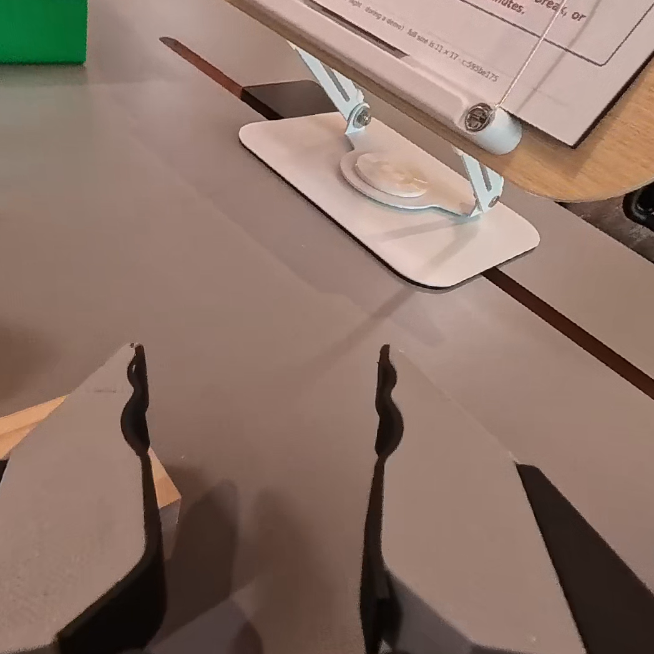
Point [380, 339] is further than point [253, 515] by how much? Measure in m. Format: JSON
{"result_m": 0.106}
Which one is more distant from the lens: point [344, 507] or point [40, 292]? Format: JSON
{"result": "point [40, 292]"}
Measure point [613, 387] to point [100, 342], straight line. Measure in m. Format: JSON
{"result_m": 0.302}
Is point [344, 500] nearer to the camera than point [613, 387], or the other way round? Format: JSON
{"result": "point [344, 500]"}
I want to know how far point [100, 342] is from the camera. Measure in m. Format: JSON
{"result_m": 0.236}
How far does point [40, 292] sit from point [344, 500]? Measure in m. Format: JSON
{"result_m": 0.185}
